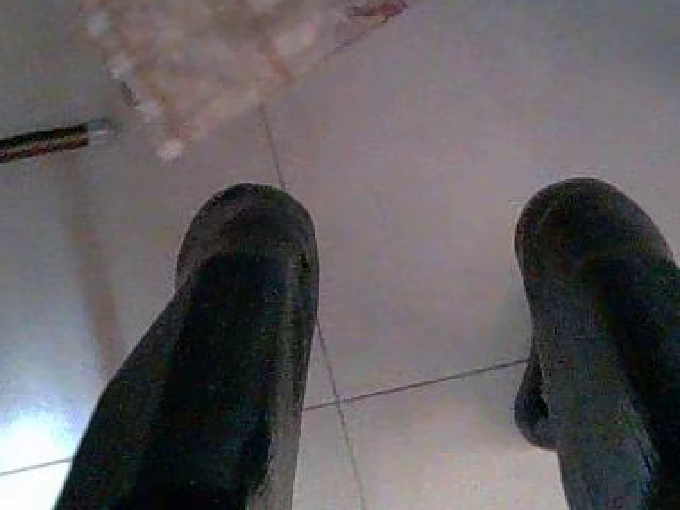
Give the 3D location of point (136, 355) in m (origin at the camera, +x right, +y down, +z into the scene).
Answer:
(-0.019, 0.009, 0.071)

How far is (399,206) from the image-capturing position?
65.3 cm

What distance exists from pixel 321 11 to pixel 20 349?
1.468 ft

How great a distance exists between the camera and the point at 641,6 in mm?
591

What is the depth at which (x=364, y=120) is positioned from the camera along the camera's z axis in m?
0.65

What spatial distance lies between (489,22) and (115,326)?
1.493 feet

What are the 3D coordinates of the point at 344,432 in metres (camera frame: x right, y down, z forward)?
(0.004, 0.161, 0.680)

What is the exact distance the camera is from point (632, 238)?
82 millimetres

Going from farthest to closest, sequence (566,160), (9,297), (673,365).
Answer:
(9,297)
(566,160)
(673,365)

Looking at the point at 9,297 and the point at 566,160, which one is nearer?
the point at 566,160

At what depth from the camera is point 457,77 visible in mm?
630

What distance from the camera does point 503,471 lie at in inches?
25.55

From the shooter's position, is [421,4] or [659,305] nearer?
[659,305]

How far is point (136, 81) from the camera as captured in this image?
27.04 inches

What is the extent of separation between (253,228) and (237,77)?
606 millimetres

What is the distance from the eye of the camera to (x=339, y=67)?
2.129 feet

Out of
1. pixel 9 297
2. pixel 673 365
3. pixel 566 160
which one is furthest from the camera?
pixel 9 297

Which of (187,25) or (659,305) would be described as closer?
(659,305)

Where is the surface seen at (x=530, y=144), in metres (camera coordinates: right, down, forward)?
(0.166, -0.097, 0.624)

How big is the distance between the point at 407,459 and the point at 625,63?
39.7 cm

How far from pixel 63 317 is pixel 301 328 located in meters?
0.70

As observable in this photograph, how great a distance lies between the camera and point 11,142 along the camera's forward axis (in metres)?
0.66

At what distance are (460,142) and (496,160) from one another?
0.04 metres
